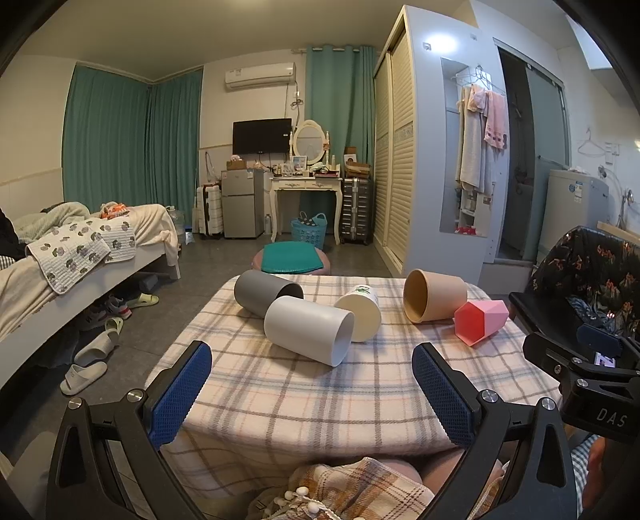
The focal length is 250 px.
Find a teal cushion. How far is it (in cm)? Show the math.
Pixel: (281, 257)
Endpoints: (263, 257), (319, 257)
Span in the image = 319 - 263 = 56 px
Real span ≈ 18.4 cm
Distance = focal length * real span / span in the image = 250 * 18.4 / 56 = 82.1 cm
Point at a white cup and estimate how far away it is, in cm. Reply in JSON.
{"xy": [316, 331], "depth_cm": 27.1}
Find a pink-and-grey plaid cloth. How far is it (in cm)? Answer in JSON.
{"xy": [272, 410], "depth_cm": 22.6}
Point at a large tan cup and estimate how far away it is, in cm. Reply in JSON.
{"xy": [432, 297], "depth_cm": 33.3}
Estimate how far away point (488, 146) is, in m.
1.056
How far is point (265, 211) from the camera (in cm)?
286.5
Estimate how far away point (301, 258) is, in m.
0.790
